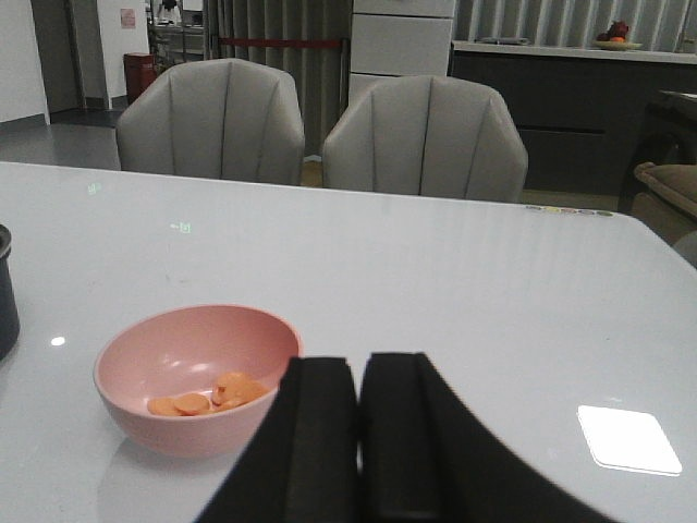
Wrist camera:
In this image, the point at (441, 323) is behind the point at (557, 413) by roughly 118 millimeters.
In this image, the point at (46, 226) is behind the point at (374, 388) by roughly 608 millimeters.
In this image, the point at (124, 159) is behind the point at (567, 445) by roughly 1003 millimeters.
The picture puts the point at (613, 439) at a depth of 389 millimeters.
